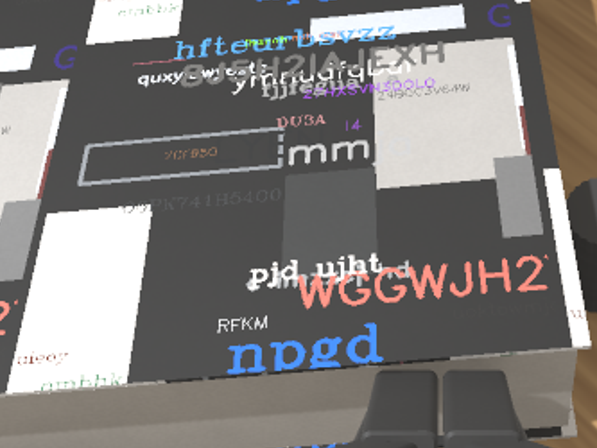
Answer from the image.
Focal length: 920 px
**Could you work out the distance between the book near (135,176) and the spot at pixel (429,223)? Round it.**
About 6 centimeters

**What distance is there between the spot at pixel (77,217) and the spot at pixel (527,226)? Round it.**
About 8 centimeters

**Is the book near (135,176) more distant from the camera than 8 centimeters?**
Yes

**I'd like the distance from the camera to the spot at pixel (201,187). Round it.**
About 17 centimeters

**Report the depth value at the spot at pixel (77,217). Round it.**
About 17 centimeters

